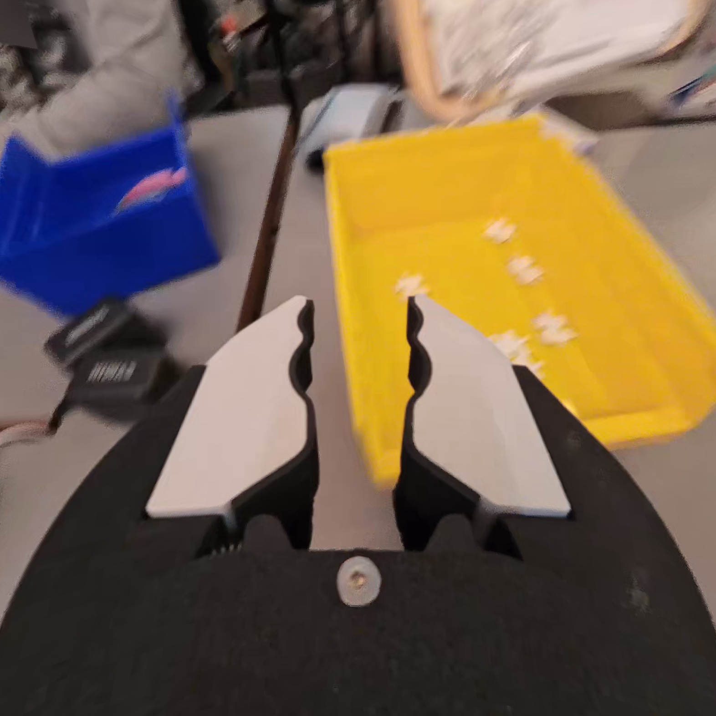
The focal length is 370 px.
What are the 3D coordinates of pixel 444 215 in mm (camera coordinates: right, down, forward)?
(101, -166, 404)

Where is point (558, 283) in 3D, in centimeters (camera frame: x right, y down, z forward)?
(18.8, -7.2, 33.3)

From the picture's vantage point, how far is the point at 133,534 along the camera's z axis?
61 millimetres

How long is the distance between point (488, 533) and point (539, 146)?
397mm

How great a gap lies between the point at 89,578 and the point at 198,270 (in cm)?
43.7

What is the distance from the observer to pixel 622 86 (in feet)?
1.713

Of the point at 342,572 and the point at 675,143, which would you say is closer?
the point at 342,572

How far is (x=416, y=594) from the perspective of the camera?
51 mm

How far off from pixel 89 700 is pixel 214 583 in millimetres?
15

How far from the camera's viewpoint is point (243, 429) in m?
0.078

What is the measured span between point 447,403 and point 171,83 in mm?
789

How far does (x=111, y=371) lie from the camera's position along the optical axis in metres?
0.307

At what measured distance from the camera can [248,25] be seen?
2.550 meters

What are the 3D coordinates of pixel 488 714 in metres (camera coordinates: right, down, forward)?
(0.014, 0.037, 0.042)

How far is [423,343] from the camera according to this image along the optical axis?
10.1cm

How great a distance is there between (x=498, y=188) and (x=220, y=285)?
0.333m

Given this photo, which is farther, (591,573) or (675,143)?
(675,143)

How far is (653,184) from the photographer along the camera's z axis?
1.347 feet

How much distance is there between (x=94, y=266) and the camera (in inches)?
14.98

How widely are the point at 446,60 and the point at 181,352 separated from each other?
369 millimetres
